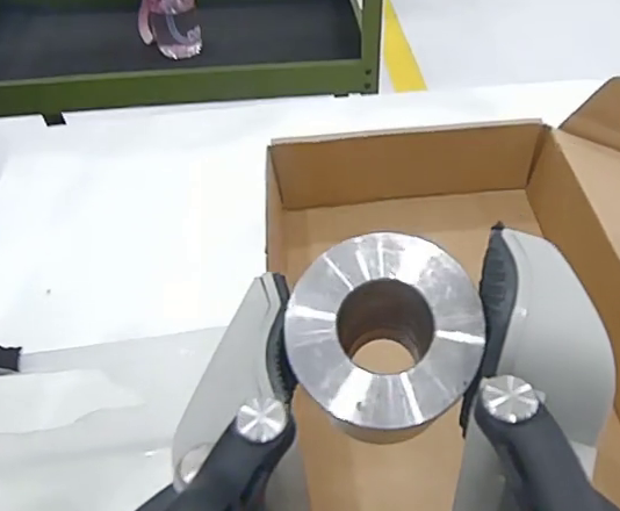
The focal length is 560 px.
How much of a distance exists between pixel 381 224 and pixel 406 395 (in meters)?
0.34

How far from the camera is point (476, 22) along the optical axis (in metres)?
1.84

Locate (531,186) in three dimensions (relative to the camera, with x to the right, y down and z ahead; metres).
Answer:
(0.178, -0.057, 0.439)

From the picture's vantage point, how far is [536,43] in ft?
5.67

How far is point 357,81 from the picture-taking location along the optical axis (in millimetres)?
865

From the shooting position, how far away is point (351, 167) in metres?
0.43

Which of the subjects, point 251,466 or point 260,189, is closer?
point 251,466

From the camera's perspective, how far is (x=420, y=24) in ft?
6.07

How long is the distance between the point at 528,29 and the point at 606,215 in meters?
1.71

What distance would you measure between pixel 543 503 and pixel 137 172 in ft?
1.62

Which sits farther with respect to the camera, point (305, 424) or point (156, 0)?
point (156, 0)

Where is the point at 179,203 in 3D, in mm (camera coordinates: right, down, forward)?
(-109, -42, 485)

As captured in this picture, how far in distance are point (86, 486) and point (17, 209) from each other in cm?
25.9

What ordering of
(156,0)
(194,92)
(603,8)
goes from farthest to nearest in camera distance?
(603,8) > (156,0) > (194,92)

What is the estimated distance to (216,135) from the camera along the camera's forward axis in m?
0.54

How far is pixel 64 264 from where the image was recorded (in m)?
0.45

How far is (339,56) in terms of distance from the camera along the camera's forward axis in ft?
3.16

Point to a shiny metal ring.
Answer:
[386,333]
